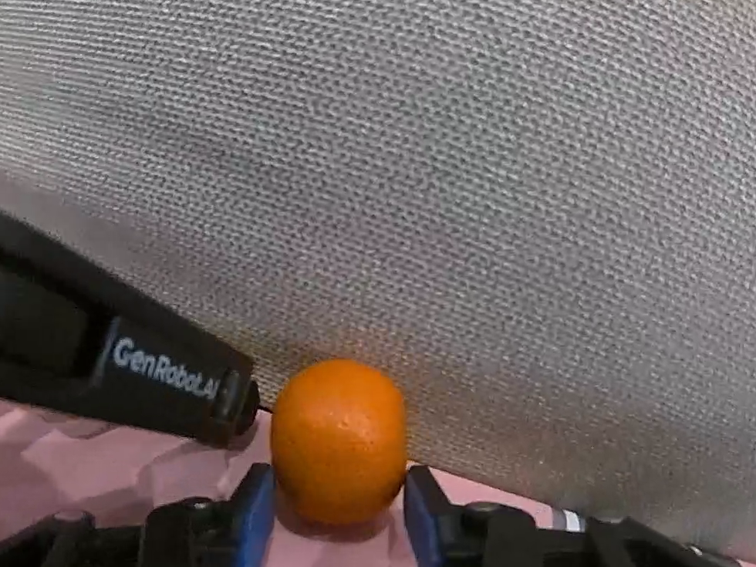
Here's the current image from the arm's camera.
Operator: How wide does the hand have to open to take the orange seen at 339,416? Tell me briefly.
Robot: Roughly 3.2 cm.
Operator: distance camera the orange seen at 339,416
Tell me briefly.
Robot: Looks like 12.7 cm.
